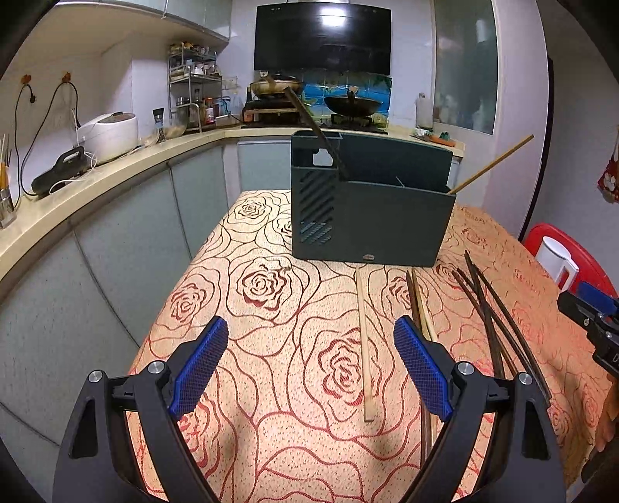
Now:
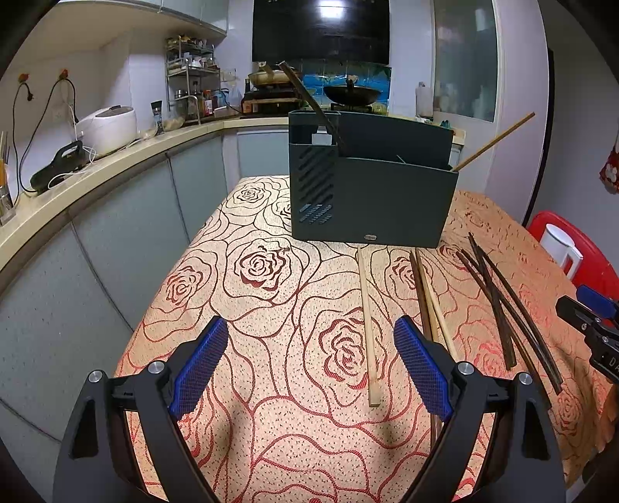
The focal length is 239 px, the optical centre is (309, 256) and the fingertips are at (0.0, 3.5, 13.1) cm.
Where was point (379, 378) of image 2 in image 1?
[374, 395]
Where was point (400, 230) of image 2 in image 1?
[397, 249]
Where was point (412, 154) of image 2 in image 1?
[411, 175]
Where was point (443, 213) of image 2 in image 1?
[439, 234]
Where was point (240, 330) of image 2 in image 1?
[244, 349]
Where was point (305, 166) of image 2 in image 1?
[306, 190]
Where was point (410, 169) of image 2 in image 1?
[409, 192]
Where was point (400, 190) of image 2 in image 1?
[399, 213]
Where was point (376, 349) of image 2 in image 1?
[371, 368]
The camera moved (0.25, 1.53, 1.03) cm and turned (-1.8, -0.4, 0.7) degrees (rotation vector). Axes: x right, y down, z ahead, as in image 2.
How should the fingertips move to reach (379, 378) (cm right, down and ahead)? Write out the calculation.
Same point in image 1: (374, 395)
Lens distortion: too large to triangulate
Depth ≈ 16.1 cm
Right of the camera ≈ 5.4 cm
Down from the camera ≈ 9.3 cm
Offset = (right, down, depth) − fingertips = (5.4, 9.3, 16.1) − (0.0, 3.5, 13.1) = (5.4, 5.8, 3.0) cm
Is that point where the fingertips would close? no
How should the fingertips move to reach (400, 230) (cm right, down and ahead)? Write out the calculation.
Same point in image 1: (397, 249)
Lens distortion: too large to triangulate
Depth ≈ 29.3 cm
Right of the camera ≈ 11.9 cm
Down from the camera ≈ -3.4 cm
Offset = (right, down, depth) − fingertips = (11.9, -3.4, 29.3) − (0.0, 3.5, 13.1) = (11.9, -6.9, 16.2) cm
Is that point where the fingertips would close? no
